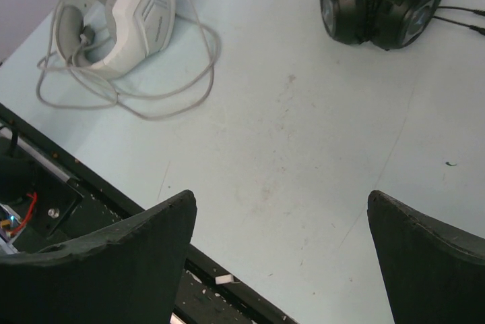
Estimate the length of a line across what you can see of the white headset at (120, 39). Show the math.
True span ≈ 18.7 cm
Opposite edges: (54, 39), (169, 39)
Span in the image = 169 − 54 = 115 px
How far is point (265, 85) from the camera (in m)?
0.426
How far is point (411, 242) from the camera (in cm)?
9.7
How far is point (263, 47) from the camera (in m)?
0.448
